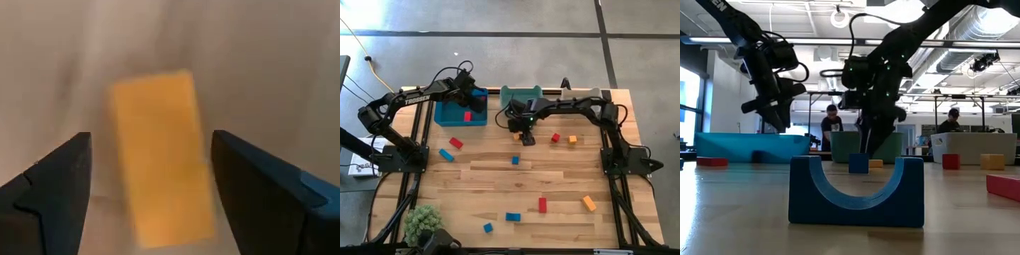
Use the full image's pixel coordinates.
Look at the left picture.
Any idea how wide the orange block at [163, 159] is?
=> 1.2 in
Roughly how long would you say the orange block at [163, 159] is?
=> 2.4 in
